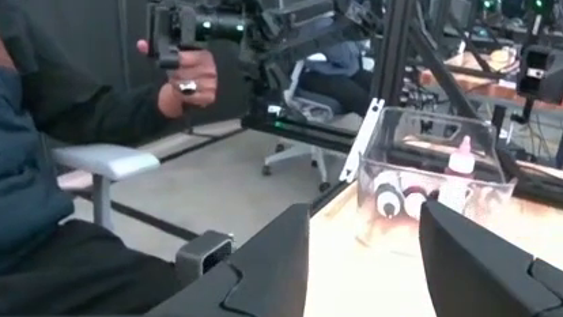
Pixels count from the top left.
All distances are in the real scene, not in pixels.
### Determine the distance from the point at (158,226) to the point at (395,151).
Approx. 5.3 feet

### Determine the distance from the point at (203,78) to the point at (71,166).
Approx. 0.9 feet

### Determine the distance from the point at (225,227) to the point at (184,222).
Approx. 0.7 feet

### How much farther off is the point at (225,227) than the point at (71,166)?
Approx. 4.5 feet

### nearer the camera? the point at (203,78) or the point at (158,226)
The point at (203,78)

